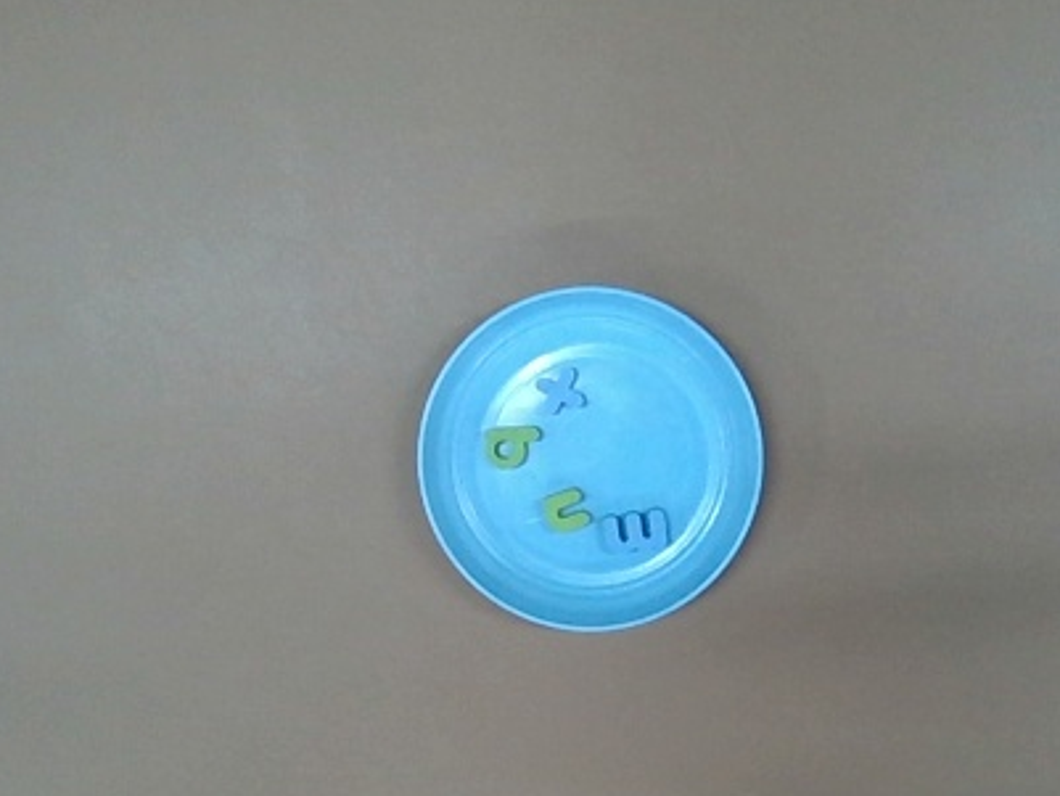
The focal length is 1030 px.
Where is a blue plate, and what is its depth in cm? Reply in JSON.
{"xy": [588, 427], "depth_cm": 61.0}
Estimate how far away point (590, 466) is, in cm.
61.3
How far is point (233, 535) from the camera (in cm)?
62.5
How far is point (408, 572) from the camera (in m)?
0.628
